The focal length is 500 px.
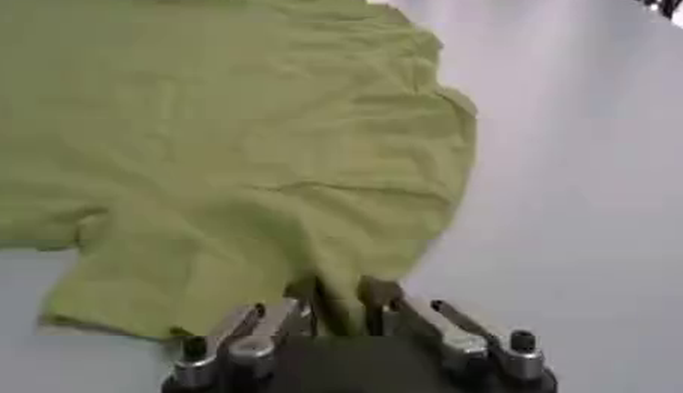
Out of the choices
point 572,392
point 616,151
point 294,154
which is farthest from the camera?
point 616,151

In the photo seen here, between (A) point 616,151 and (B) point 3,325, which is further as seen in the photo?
(A) point 616,151

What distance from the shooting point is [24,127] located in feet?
1.038

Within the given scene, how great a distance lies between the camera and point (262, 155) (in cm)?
31.2

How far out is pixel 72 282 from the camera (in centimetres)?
22.3

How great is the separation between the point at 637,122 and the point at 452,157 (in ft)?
0.564

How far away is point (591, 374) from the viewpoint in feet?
0.693

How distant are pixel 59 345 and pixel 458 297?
0.175 m

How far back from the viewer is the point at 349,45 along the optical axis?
457mm

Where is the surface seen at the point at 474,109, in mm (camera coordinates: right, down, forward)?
(98, -65, 371)

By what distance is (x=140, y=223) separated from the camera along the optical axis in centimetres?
25.6

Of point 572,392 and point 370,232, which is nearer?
point 572,392

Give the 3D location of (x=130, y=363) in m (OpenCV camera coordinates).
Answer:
(-0.085, 0.067, 0.198)

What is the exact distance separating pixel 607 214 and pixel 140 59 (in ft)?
1.182

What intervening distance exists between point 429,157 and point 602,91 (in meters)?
0.210

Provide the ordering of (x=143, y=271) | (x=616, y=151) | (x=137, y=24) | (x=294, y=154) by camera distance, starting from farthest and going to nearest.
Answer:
(x=137, y=24), (x=616, y=151), (x=294, y=154), (x=143, y=271)

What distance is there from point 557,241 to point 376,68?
216mm

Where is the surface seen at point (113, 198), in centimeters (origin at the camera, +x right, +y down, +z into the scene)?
(-12.5, 0.1, 26.9)

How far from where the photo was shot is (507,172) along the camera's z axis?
321mm

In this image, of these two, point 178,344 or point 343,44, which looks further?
point 343,44

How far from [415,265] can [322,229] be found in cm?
5.1

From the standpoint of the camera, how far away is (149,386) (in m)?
0.191

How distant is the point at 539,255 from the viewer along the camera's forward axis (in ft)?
0.868
